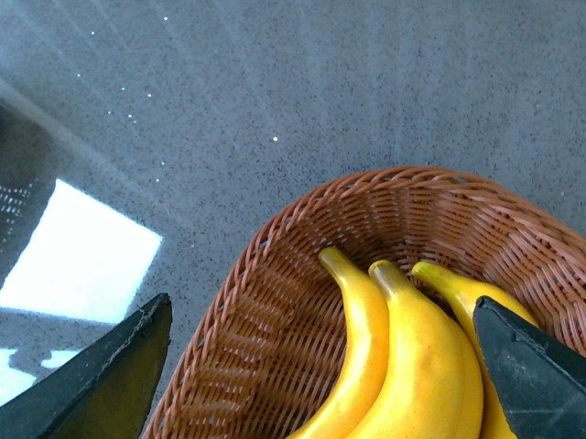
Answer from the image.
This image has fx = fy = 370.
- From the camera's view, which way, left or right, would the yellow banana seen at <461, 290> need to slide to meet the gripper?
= left
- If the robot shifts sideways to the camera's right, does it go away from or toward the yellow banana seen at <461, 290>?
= toward
